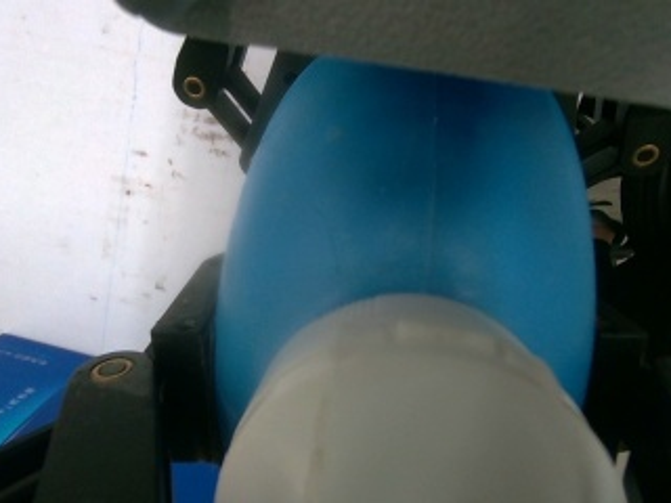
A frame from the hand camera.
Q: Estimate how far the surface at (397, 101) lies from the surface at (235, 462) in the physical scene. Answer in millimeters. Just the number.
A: 65
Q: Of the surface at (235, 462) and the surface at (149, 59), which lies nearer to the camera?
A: surface at (235, 462)
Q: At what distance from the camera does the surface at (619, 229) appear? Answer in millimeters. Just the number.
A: 664
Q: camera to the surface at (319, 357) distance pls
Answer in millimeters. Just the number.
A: 63
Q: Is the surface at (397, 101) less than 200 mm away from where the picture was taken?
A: yes
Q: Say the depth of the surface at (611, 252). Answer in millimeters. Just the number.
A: 651
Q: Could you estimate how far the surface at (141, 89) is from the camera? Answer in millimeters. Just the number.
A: 322
